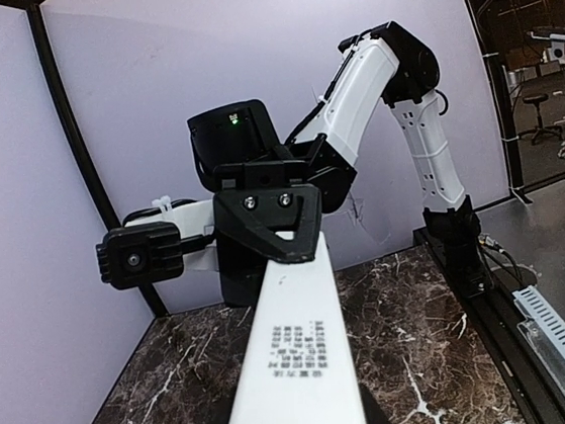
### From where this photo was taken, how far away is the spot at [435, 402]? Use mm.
About 365 millimetres.

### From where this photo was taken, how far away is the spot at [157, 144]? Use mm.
About 790 millimetres.

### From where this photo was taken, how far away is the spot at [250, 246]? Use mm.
About 171 millimetres.

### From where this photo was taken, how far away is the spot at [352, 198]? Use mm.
About 799 millimetres.

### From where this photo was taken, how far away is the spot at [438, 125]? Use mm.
About 471 millimetres.

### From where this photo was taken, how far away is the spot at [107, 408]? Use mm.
About 560 millimetres.

